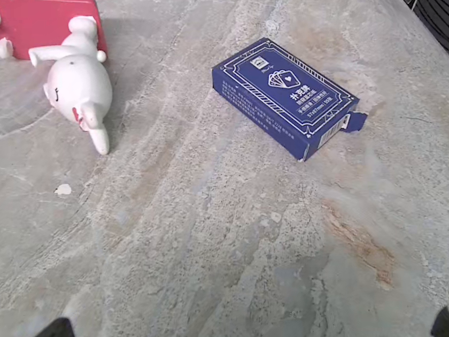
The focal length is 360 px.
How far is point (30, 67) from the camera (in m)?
0.270
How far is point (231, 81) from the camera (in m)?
0.263
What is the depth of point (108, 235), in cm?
19.5
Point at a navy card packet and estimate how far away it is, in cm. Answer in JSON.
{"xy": [285, 94], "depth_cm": 25.8}
